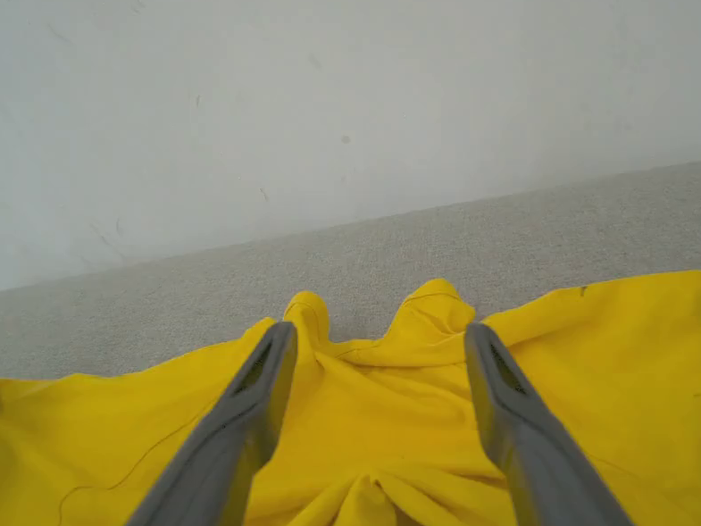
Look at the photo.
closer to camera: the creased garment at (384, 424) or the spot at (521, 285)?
the creased garment at (384, 424)
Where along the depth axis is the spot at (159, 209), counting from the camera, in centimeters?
62.0cm
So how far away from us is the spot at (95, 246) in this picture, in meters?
0.673m
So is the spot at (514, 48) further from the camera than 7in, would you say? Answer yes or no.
yes
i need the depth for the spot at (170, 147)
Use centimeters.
56.0cm
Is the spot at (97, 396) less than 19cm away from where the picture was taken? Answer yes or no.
no
